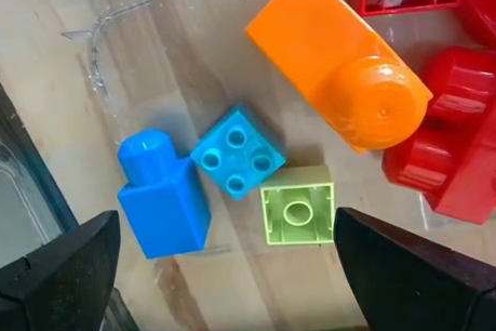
Getting the blue brick at pixel <161, 197> to the orange brick at pixel <340, 64> means moving it which way on screen, right or left? Right
Judging by the photo, is the orange brick at pixel <340, 64> more to the left or more to the right than the small teal brick at pixel <236, 154>? Right
Can you confirm whether the small teal brick at pixel <236, 154> is narrower than 70 mm? Yes or no? Yes
Express, in the camera's frame, the shift needed to bring the light green brick at pixel <298, 211> to the location of the orange brick at pixel <340, 64>: left/right, up/down, forward/back. Right: 1 mm, up: 55 mm and back: 51 mm
Tell me if the orange brick at pixel <340, 64> is up or down from the blue brick at pixel <161, 197> in this photo. Up
Tell me whether the orange brick at pixel <340, 64> needs to go down or up in the image to reach the small teal brick at pixel <236, 154>. Down
